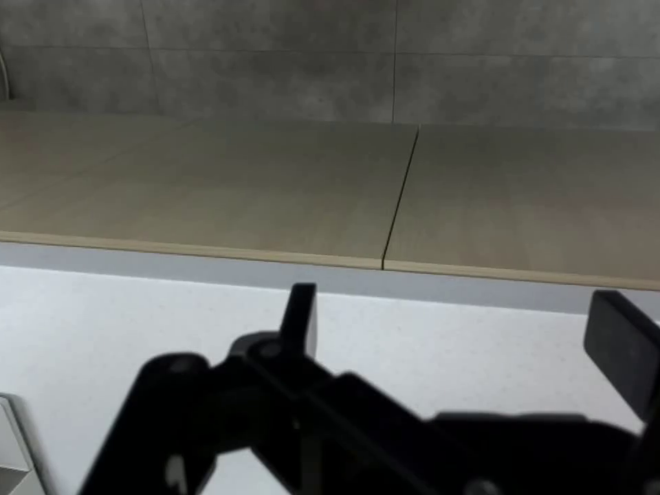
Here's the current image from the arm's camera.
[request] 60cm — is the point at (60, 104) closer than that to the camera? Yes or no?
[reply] No.
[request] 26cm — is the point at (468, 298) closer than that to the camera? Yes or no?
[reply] No.
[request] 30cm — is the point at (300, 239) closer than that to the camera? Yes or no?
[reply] No.
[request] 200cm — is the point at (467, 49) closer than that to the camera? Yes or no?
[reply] Yes.
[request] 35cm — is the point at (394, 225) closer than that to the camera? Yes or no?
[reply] No.
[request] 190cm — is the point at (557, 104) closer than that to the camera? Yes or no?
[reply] Yes.
